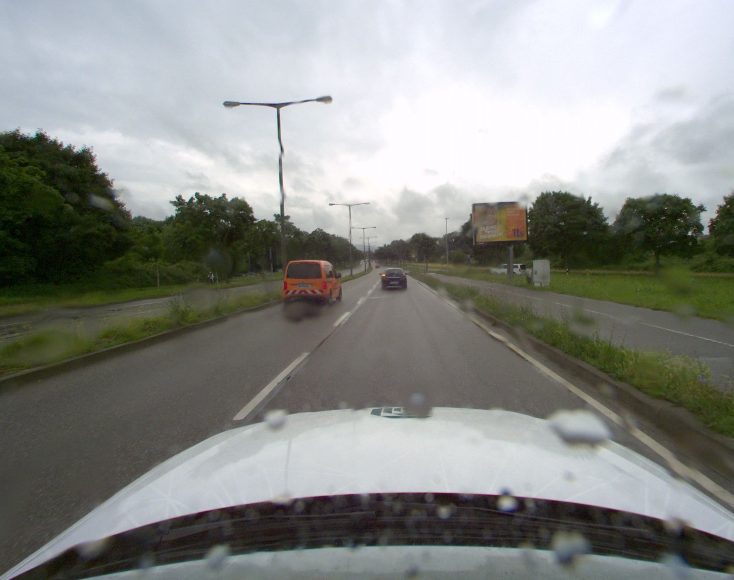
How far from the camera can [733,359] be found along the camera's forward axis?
4737mm

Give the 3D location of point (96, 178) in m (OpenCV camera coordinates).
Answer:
(-22.01, -9.07, 32.04)

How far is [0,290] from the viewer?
86.2 ft

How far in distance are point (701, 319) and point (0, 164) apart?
26.9 metres

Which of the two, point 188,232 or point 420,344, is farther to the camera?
point 188,232

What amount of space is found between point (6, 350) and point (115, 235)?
3247 centimetres

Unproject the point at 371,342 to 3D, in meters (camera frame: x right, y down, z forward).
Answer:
(0.11, 1.00, 7.48)

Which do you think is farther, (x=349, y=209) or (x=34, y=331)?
(x=349, y=209)

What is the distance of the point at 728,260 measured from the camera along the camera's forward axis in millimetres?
58939

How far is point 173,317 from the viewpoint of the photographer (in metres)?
9.43

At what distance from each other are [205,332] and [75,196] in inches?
1114

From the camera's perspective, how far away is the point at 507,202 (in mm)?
24512

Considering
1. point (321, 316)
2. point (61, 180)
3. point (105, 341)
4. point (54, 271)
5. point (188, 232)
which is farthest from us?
point (188, 232)

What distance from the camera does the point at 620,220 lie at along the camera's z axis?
44.9m

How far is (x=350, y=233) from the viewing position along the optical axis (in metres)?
51.5

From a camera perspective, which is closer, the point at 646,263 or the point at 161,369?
the point at 161,369

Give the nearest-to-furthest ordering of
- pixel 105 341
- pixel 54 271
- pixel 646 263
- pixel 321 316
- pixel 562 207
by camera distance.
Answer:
pixel 105 341
pixel 321 316
pixel 54 271
pixel 562 207
pixel 646 263

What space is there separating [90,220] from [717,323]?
35.9m

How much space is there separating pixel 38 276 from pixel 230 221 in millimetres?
17029

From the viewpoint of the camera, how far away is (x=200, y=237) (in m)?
38.7

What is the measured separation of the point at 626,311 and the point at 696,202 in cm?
4734

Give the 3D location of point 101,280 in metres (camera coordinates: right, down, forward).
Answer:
(-21.93, -0.88, 33.08)

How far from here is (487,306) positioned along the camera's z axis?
34.4ft
